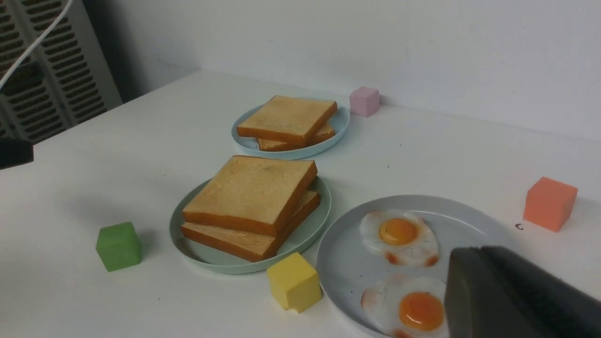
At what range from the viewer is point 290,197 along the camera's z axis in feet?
1.498

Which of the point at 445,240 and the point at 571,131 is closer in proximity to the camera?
the point at 445,240

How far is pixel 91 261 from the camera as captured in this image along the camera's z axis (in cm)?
48.4

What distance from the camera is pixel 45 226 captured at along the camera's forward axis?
0.554 metres

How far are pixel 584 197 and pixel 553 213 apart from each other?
7.3cm

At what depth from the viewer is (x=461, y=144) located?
1.905 feet

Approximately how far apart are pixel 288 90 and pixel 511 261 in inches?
29.65

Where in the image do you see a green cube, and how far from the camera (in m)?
[118,245], 0.448 m

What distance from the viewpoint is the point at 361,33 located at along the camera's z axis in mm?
670

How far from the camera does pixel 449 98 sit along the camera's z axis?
0.639 metres

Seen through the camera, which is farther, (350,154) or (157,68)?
(157,68)

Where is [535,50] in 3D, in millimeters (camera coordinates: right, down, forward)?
(280, -156, 531)

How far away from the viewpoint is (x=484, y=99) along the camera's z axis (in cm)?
60.5

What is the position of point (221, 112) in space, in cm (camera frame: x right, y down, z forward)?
(-16.0, -11.7, 77.8)

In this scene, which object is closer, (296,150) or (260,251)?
(260,251)

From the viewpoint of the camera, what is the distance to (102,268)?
47.2 cm

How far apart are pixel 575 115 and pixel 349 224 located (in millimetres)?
333

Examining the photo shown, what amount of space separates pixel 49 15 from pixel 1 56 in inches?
5.38
